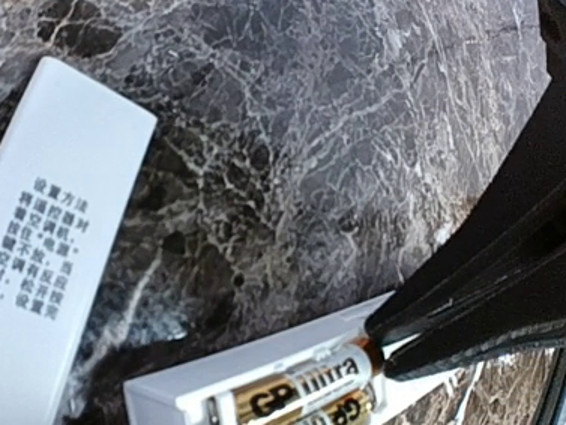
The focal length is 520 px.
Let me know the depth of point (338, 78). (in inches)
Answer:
The depth is 6.5 inches.
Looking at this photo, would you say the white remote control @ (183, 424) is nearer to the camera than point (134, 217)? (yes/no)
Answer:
Yes
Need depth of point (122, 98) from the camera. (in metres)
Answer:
About 0.101 metres.
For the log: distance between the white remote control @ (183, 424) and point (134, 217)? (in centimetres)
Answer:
It's about 4.6 centimetres.
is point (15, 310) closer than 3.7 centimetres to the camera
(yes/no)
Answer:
No
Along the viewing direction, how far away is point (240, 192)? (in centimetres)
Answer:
It's 13.0 centimetres away.
